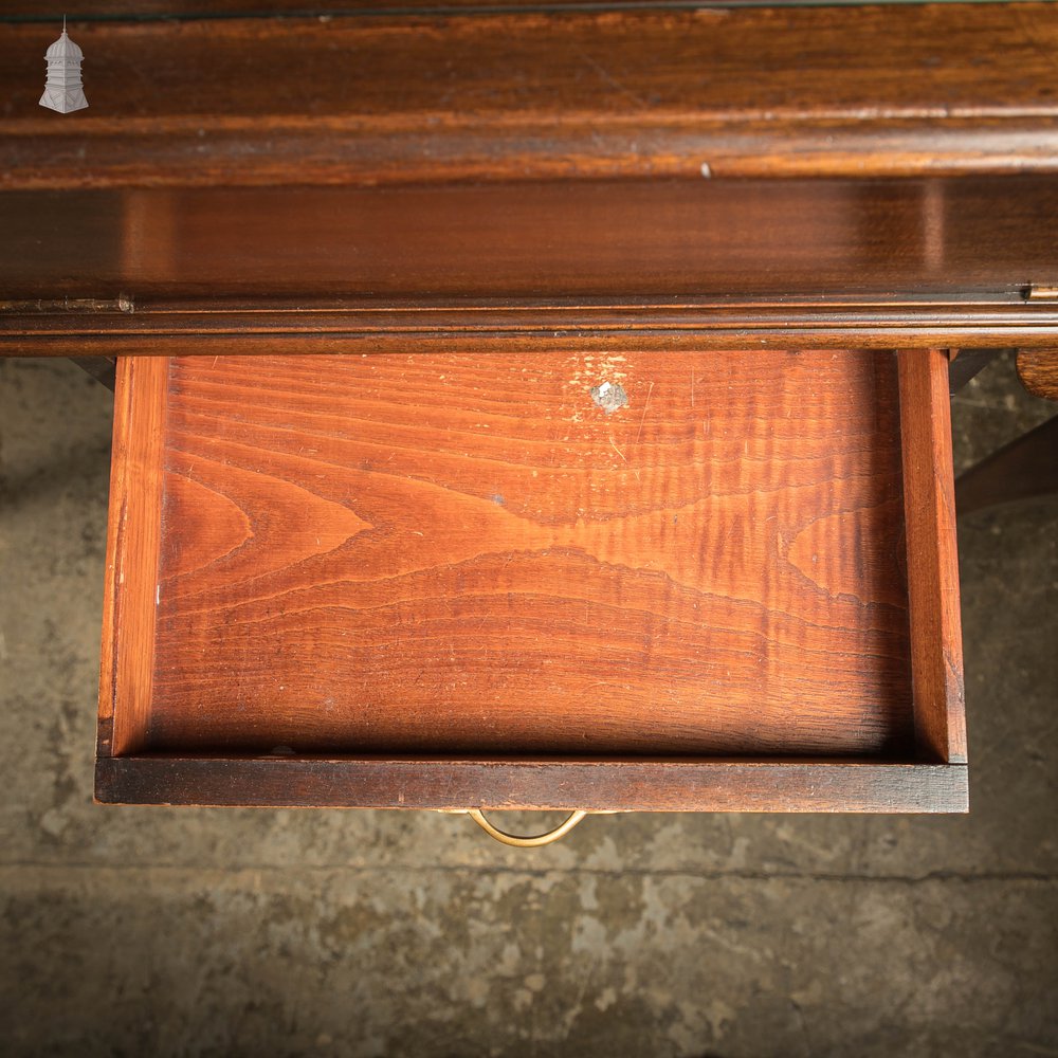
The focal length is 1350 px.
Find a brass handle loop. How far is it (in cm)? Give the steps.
Location: (526, 839)
Edges: (467, 814), (569, 831)
Apparent size = sqrt((569 - 467)^2 + (831 - 814)^2) = 103 px
True size ≈ 6.2 cm
Distance from the camera = focal length * true size / apparent size = 1350 * 6.2 / 103 = 81.3 cm
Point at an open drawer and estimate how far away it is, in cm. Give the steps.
Location: (534, 580)
Edges: (109, 580), (953, 586)
Apparent size = sqrt((953 - 109)^2 + (586 - 580)^2) = 844 px
True size ≈ 45.2 cm
Distance from the camera = focal length * true size / apparent size = 1350 * 45.2 / 844 = 72.3 cm
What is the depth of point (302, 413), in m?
0.737
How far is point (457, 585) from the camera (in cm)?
72.6
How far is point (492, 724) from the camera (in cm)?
71.7
